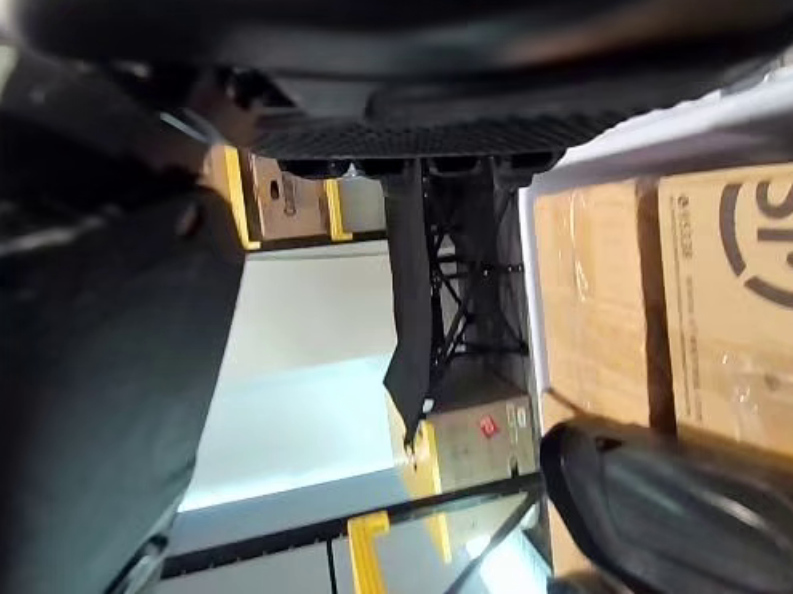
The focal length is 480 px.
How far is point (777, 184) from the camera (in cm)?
26.1
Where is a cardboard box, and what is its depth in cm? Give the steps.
Pixel: (769, 245)
Opposite edges: (768, 167), (768, 447)
Size in pixels = 447 - 167 = 280 px
Physical size ≈ 16.1 cm
Distance from the camera = focal length * physical size / size in pixels = 480 * 16.1 / 280 = 27.6 cm
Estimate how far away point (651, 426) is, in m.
0.373
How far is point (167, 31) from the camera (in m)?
0.046
